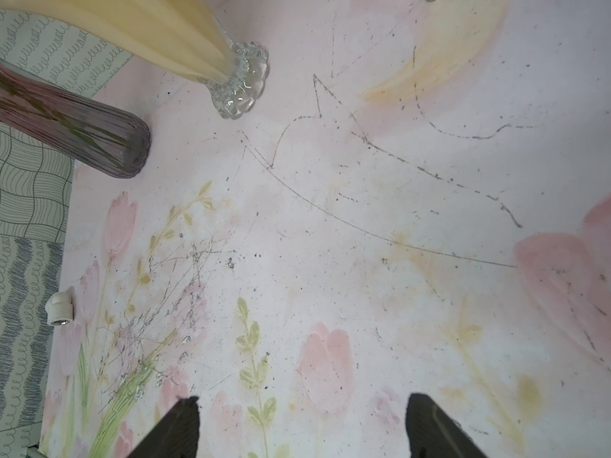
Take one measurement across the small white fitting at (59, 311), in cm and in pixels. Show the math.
True size ≈ 6.0 cm
Edges: (57, 292), (61, 325)
Apparent size = sqrt((61 - 57)^2 + (325 - 292)^2) = 33 px
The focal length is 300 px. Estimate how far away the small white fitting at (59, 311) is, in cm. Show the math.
Distance from the camera = focal length * true size / apparent size = 300 * 6.0 / 33 = 54.5 cm
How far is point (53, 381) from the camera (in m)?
0.59
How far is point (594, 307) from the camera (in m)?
0.17
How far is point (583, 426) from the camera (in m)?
0.16
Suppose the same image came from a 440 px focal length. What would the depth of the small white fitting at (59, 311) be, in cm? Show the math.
Distance from the camera = focal length * true size / apparent size = 440 * 6.0 / 33 = 80.0 cm
